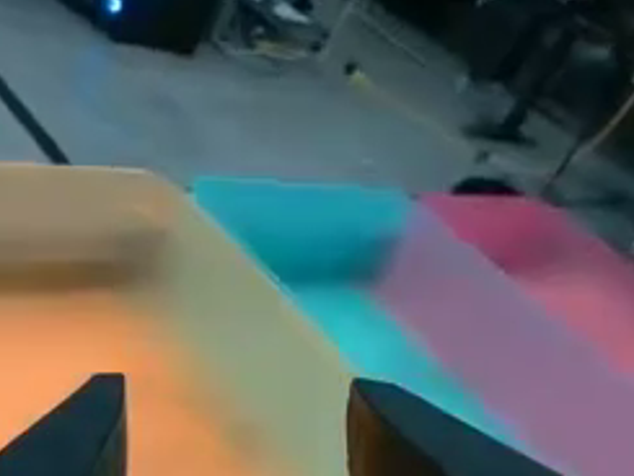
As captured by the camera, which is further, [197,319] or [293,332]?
[197,319]

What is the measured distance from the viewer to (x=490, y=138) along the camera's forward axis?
4455 mm

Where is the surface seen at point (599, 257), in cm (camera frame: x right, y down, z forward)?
(20.0, 1.5, 65.6)

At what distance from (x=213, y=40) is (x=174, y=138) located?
1171 mm

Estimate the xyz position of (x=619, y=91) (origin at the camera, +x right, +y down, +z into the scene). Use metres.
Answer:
(1.492, -0.735, 4.605)

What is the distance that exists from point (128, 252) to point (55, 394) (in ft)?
0.295

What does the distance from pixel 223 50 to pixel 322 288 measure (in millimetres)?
3352

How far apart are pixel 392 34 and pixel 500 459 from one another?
5.586m

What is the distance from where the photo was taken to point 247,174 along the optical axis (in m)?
2.735

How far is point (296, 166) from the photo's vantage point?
9.829ft

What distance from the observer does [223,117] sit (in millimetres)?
3058

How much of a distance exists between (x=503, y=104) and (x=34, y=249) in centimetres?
496.0

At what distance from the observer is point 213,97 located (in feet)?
10.490

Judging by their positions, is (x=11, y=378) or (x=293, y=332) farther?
(x=293, y=332)

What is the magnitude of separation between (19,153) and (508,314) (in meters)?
1.885

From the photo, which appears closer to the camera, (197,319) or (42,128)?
(197,319)

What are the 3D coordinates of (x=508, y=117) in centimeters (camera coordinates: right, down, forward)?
(97.3, -63.0, 469.0)

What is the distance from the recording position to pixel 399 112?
13.714 ft

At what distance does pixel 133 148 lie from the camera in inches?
98.04

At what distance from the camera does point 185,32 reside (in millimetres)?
3381

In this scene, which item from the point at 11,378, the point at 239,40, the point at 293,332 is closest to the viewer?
the point at 11,378

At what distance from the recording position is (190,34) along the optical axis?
11.185 ft

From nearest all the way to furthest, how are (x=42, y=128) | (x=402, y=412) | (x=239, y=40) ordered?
(x=402, y=412), (x=42, y=128), (x=239, y=40)
